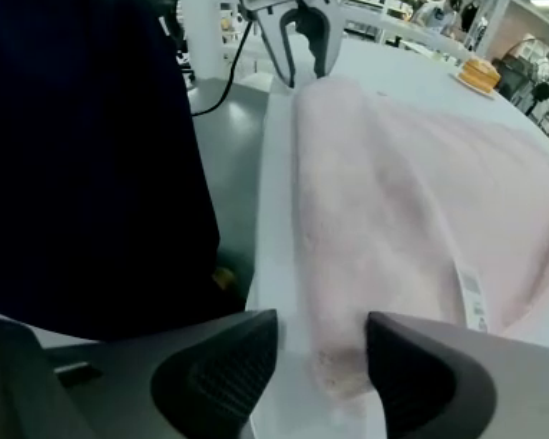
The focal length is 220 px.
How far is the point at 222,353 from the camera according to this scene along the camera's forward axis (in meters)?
0.069

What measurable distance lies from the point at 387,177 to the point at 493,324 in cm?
14.4

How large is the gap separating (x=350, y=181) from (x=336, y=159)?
27 mm

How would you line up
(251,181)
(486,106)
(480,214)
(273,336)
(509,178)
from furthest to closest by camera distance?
1. (251,181)
2. (486,106)
3. (509,178)
4. (480,214)
5. (273,336)

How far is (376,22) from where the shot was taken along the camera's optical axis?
923 mm

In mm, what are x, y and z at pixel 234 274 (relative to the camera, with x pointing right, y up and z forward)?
(-175, -236, 932)

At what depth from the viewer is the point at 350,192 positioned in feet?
0.525

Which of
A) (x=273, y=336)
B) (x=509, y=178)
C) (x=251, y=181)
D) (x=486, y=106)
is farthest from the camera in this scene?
(x=251, y=181)

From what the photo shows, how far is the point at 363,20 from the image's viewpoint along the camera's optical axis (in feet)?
3.150

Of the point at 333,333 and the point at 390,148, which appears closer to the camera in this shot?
the point at 333,333

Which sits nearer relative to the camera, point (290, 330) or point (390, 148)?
point (290, 330)

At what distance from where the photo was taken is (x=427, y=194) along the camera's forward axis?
15.2cm

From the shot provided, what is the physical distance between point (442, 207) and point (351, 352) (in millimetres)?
138

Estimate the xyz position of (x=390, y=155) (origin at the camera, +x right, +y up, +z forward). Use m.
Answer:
(0.110, 0.062, 0.181)

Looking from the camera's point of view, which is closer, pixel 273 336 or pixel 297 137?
pixel 273 336

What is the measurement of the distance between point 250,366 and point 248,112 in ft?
6.064

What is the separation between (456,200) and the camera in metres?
0.151

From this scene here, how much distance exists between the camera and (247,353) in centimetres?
8.2

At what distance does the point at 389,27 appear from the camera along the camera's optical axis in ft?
2.968

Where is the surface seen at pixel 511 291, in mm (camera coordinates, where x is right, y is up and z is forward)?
(176, -62, 101)

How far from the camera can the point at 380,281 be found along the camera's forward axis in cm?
11.9

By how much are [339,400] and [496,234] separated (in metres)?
0.185

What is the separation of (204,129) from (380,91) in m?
1.533
